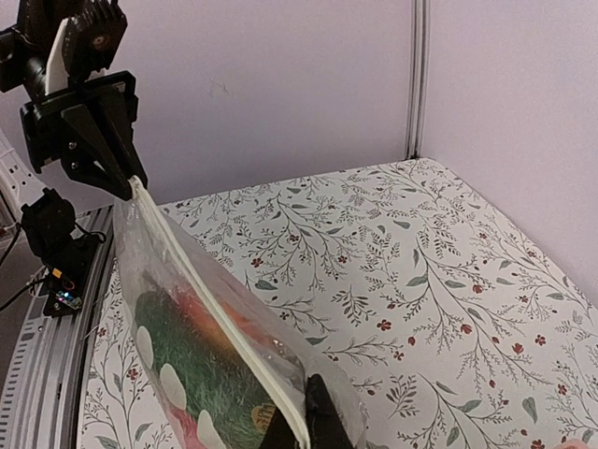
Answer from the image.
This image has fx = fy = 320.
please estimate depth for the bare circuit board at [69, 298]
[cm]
I'd say 39.5 cm.
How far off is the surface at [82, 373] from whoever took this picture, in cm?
31.1 cm, roughly.
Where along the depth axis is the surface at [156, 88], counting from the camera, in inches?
It's roughly 21.3 in from the lens.
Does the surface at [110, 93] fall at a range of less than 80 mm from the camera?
no
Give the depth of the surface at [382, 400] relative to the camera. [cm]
Close to 28.6 cm.
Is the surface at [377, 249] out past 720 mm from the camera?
no
